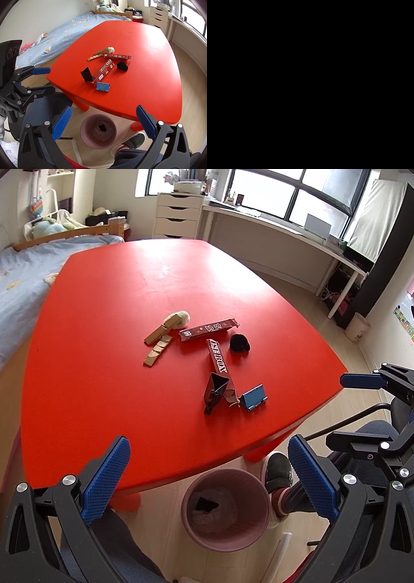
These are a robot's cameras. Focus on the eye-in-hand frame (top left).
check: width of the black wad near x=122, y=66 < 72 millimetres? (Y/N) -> Y.
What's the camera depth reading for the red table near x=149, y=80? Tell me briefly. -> The estimated depth of the red table near x=149, y=80 from the camera is 197 millimetres.
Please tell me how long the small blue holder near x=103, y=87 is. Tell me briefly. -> From one end to the other, the small blue holder near x=103, y=87 is roughly 33 millimetres.
